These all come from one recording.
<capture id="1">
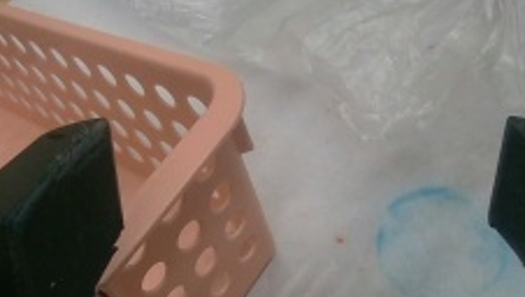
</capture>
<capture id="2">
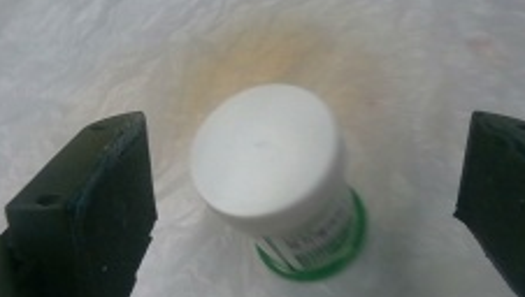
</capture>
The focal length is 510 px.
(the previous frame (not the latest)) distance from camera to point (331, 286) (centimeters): 18.1
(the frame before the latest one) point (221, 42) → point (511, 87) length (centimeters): 15.9
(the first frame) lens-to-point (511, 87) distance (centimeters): 22.0
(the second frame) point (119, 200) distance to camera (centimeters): 9.7
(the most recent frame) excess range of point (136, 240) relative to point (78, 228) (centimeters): 2.6
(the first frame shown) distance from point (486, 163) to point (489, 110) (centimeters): 3.0
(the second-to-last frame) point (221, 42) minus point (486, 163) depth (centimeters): 10.1
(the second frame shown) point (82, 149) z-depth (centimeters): 9.9
